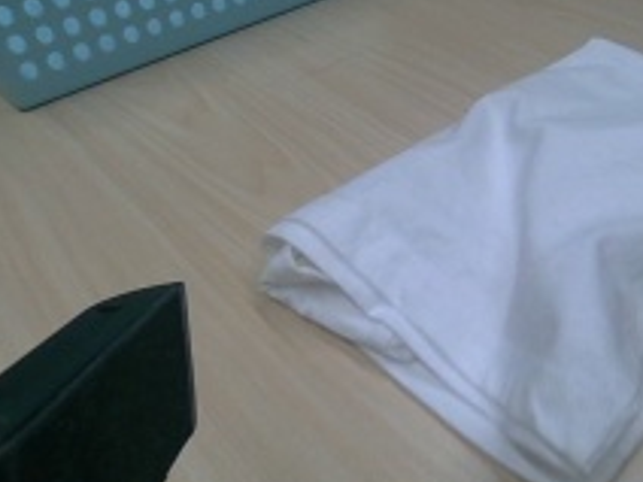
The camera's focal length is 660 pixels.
In terms of distance to the camera, between the point at 459,131 and the point at 62,198 the larger belongs to the point at 62,198.
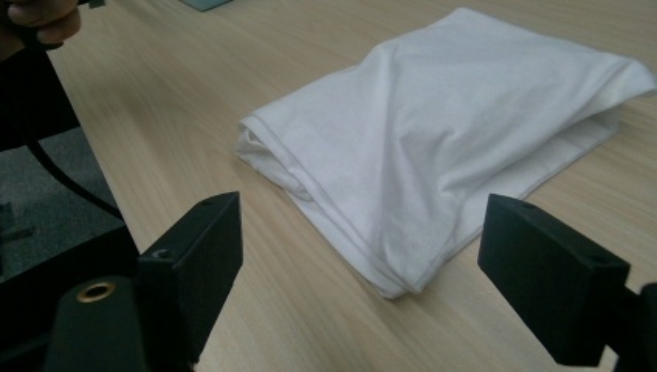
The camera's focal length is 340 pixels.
In terms of distance to the camera, between the point at 319,272 and the point at 600,17 the larger belongs to the point at 600,17.
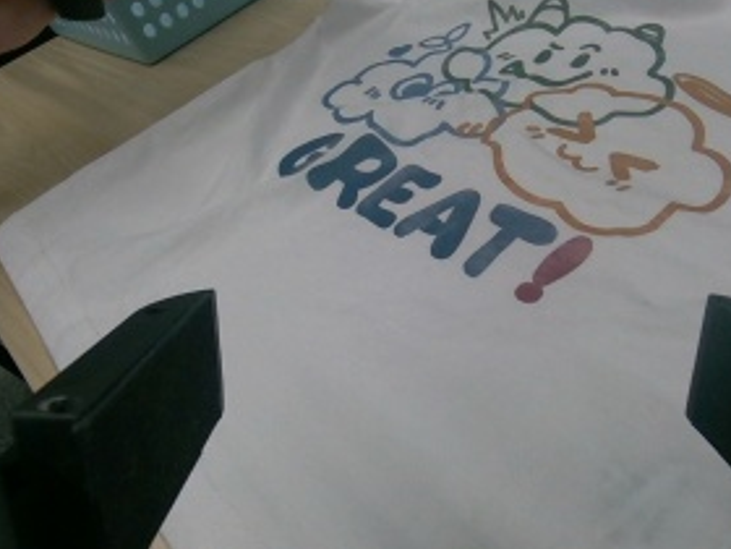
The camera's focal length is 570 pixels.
In terms of distance to the camera, between the point at 298,437 and the point at 466,132 the larger belongs to the point at 466,132.
